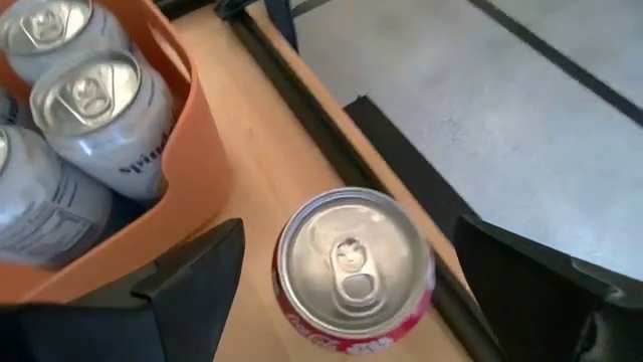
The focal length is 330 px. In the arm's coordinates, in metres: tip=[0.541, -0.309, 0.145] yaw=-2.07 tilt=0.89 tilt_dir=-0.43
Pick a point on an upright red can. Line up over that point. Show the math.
Upright red can: pixel (354, 272)
Where the gripper would land: (353, 249)
Error right in the picture: about 0.001 m
Error up in the picture: about -0.008 m
Picture right, in the arm's axes = (cos(yaw), sin(yaw)) = (cos(-2.07), sin(-2.07)) = (-0.479, -0.878)
Picture up, in the arm's axes = (-sin(yaw), cos(yaw)) = (0.878, -0.479)
Move = error right * picture right + error up * picture up = 0.001 * (-0.479, -0.878) + (-0.008) * (0.878, -0.479) = (-0.008, 0.003) m
Goal = tip + move = (0.541, -0.309) + (-0.008, 0.003) = (0.533, -0.306) m
Distance to move = sqrt((-0.008)^2 + 0.003^2) = 0.009 m
Already lined up (within 0.02 m)? 0.009 < 0.02, so yes
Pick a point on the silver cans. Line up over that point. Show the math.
Silver cans: pixel (95, 112)
Where the gripper would land: (353, 249)
Error right in the picture: about -0.122 m
Error up in the picture: about 0.070 m
Picture right, in the arm's axes = (cos(yaw), sin(yaw)) = (cos(-2.07), sin(-2.07)) = (-0.479, -0.878)
Picture up, in the arm's axes = (-sin(yaw), cos(yaw)) = (0.878, -0.479)
Move = error right * picture right + error up * picture up = -0.122 * (-0.479, -0.878) + 0.070 * (0.878, -0.479) = (0.120, 0.074) m
Goal = tip + move = (0.541, -0.309) + (0.120, 0.074) = (0.661, -0.235) m
Distance to move = sqrt(0.120^2 + 0.074^2) = 0.141 m
Already lined up (within 0.02 m)? 0.141 >= 0.02, so no
